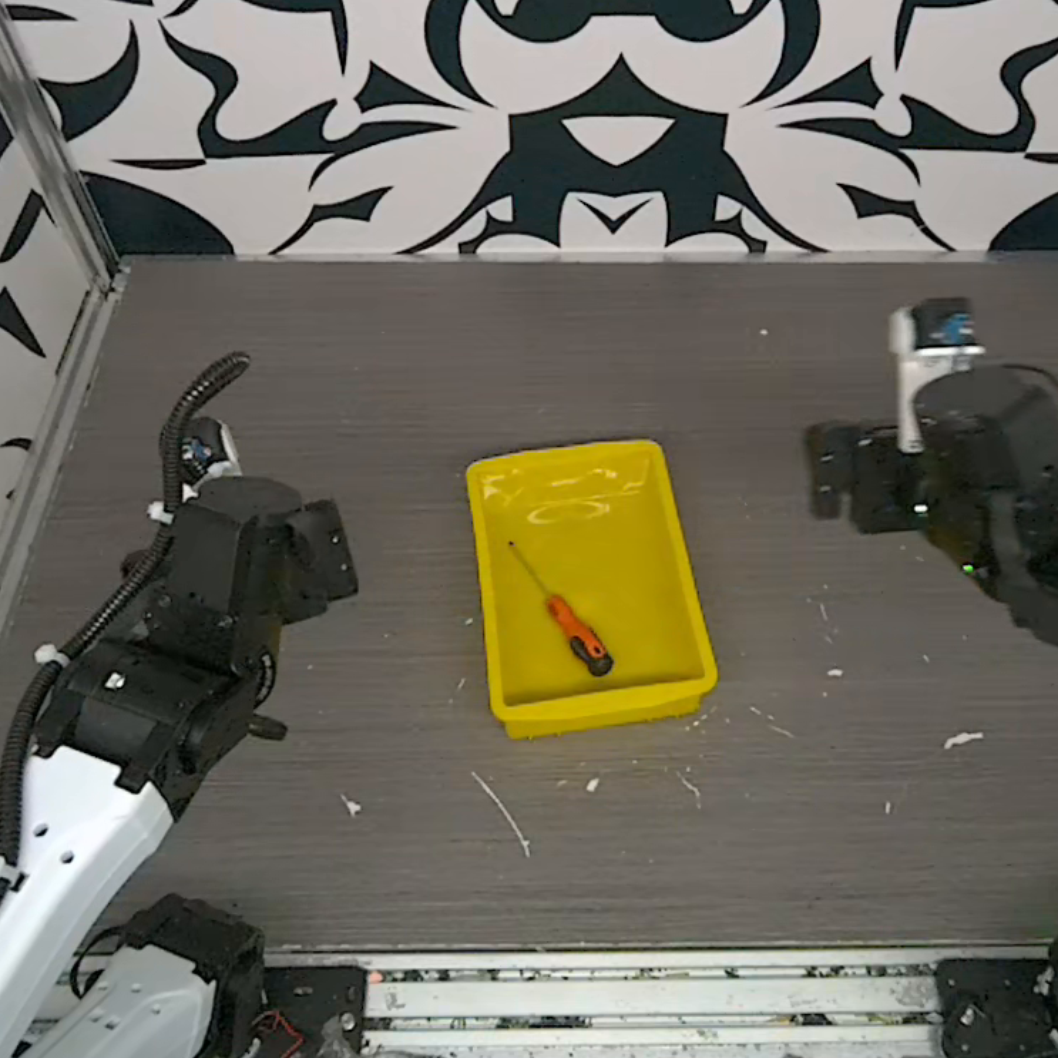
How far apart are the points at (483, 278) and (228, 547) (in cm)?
74.0
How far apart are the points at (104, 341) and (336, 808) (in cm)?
61.3
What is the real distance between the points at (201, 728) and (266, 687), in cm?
8.0
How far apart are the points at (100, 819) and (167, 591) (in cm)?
12.3
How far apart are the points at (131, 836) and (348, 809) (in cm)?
37.2
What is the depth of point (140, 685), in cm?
53.0
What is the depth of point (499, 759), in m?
0.884
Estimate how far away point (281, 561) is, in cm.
59.3
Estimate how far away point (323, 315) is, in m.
1.256
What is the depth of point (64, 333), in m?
1.239
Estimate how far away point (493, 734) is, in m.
0.887
